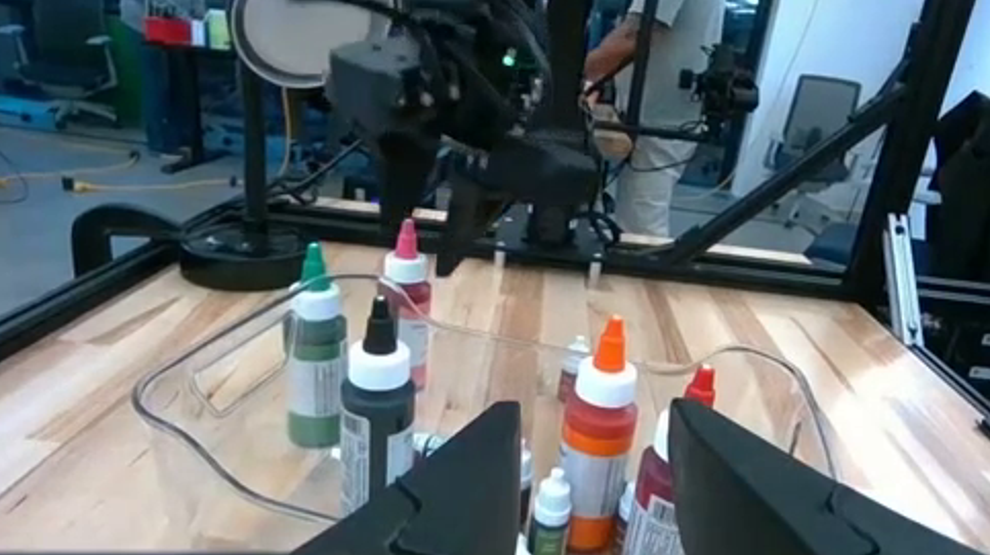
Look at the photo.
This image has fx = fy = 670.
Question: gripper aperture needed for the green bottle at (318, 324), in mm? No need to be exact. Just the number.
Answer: 30

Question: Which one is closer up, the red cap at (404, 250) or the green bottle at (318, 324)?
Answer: green bottle

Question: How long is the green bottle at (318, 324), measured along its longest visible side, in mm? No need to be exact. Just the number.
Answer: 119

